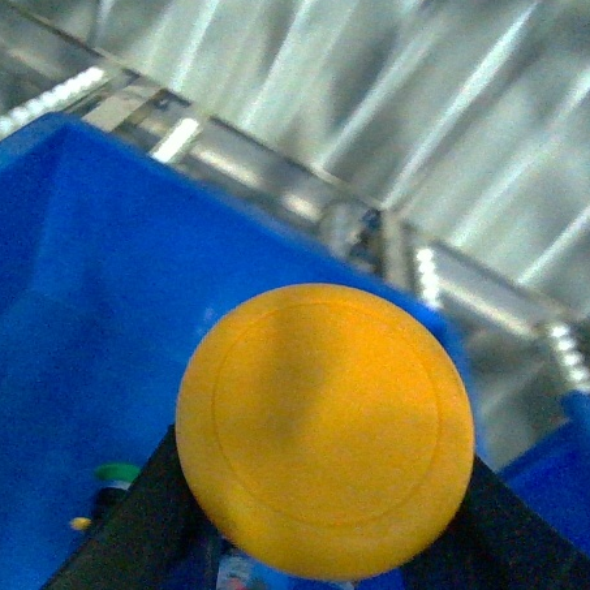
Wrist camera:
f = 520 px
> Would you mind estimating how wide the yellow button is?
40 millimeters
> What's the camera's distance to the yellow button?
68 millimeters
